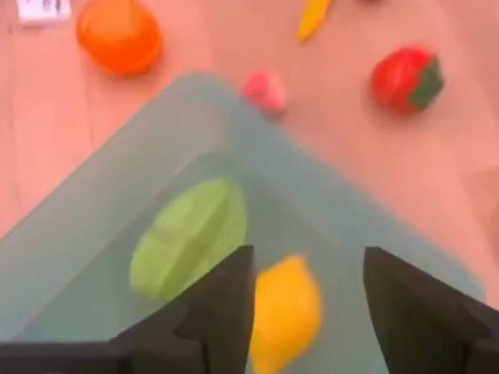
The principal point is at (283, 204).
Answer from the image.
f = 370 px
Question: Quick one: the pea pod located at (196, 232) relative to the gripper fingertips, in cm, axes x forward, y left, z up?
Answer: (7.3, 5.2, 0.2)

